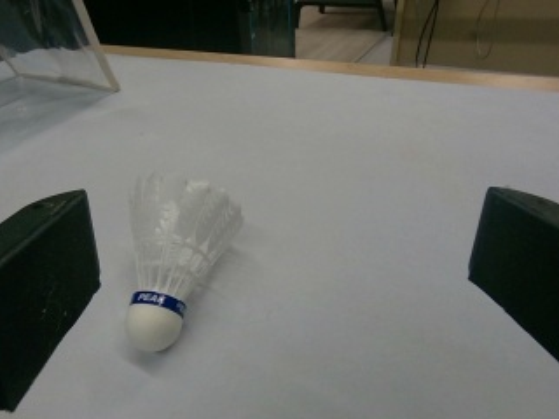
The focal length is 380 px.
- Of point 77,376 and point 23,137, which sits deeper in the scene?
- point 23,137
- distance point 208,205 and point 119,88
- 13.2 in
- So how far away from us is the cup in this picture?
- I'd need a view that shows the cup, and this one doesn't.
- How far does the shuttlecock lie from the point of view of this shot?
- 7.1 in
